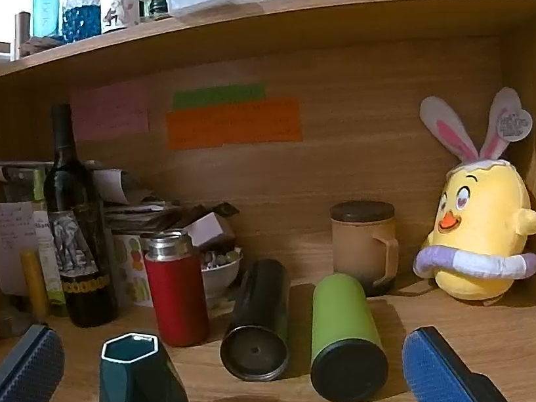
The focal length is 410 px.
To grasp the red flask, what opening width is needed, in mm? 58 mm
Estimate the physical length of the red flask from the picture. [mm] 131 mm
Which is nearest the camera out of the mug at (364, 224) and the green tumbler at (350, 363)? The green tumbler
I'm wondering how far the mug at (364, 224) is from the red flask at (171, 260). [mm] 242 mm
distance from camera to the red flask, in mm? 426 mm
